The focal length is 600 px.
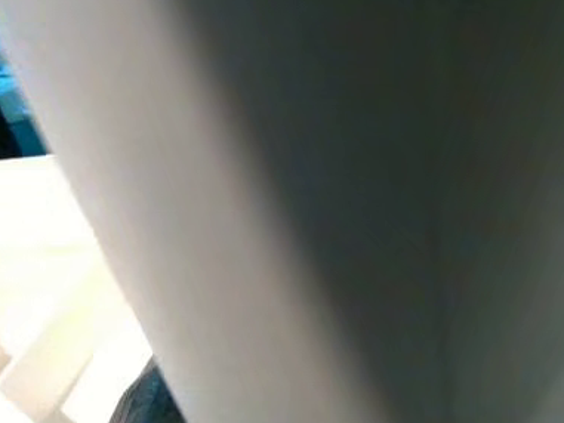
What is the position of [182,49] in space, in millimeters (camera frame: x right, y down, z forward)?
(-7, -12, 44)

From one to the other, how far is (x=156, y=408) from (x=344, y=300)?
0.029 metres

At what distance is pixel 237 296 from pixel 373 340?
12 mm

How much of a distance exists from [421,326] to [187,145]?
0.024m

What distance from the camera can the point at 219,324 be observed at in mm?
56

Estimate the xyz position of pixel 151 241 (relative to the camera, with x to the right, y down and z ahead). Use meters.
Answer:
(-0.012, 0.003, 0.055)

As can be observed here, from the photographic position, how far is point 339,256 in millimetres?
48

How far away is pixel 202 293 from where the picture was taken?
0.055m

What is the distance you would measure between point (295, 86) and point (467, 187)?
15 mm

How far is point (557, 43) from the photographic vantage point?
4.1 centimetres

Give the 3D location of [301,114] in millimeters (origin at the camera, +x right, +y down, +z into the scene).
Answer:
(1, -7, 43)

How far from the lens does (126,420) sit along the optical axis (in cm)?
6.8

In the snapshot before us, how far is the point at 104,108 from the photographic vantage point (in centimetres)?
5.0

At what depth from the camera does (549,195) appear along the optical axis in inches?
1.82

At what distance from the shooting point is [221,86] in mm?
44

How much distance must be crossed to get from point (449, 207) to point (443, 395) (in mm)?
19

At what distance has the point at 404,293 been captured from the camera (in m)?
0.049

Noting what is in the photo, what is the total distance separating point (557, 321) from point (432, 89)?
1.00 inches
